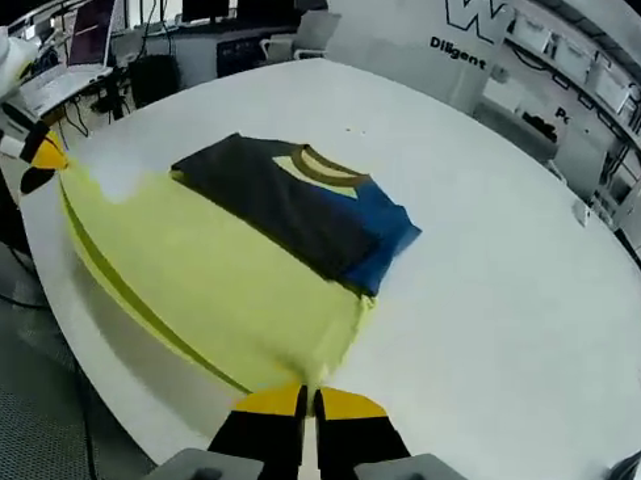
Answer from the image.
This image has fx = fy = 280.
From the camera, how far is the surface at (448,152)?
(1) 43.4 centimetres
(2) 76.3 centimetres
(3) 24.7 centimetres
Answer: (1)
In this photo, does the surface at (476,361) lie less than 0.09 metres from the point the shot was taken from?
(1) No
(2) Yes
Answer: (1)
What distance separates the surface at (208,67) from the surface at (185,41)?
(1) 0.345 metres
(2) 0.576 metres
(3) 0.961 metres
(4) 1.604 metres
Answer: (1)
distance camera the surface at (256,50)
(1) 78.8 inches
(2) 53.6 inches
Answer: (1)
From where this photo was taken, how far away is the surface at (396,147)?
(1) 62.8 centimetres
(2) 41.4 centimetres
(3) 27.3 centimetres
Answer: (2)
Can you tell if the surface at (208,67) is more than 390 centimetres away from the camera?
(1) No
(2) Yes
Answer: (1)
